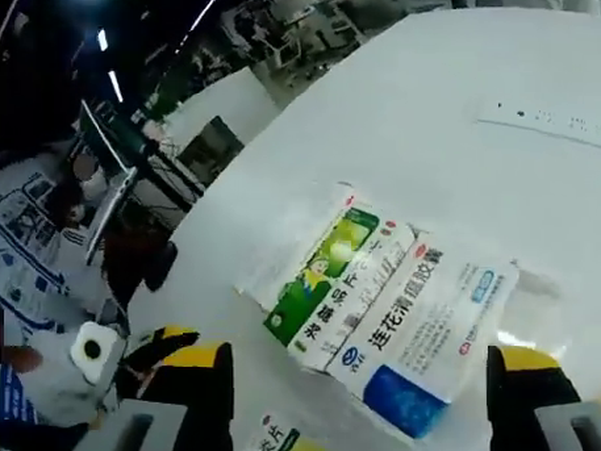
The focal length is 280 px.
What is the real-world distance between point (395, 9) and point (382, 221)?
165.8 centimetres

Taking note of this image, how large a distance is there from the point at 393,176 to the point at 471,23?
1.840 feet

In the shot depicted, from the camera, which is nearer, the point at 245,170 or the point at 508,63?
the point at 508,63

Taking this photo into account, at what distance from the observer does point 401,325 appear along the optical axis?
15.9cm

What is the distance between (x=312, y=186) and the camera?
1.191 ft

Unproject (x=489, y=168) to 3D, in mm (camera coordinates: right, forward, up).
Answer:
(181, 221, 57)

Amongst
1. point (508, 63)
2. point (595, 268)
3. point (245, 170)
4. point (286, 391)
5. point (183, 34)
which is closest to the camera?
point (595, 268)

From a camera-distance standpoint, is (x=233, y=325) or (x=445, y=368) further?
(x=233, y=325)

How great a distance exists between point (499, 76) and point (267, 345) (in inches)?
18.23

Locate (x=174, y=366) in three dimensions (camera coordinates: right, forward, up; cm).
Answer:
(-5.0, 8.7, -5.1)

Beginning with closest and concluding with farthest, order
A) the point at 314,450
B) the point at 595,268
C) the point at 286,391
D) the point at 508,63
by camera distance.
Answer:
the point at 595,268 < the point at 314,450 < the point at 286,391 < the point at 508,63

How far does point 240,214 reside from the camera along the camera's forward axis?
43.0 cm

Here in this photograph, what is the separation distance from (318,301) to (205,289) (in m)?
0.244

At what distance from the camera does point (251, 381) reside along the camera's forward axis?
0.239 m

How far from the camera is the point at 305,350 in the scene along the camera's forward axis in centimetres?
16.4

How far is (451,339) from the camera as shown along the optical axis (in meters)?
0.134

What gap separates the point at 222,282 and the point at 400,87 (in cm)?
40.7

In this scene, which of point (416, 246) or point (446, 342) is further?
point (416, 246)

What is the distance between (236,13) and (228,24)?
22.2 centimetres

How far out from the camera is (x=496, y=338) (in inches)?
5.61

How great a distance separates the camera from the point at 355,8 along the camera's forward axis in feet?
4.345

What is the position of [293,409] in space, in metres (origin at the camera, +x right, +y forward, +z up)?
(-0.014, 0.199, -0.155)

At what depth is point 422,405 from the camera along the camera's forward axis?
0.121 meters
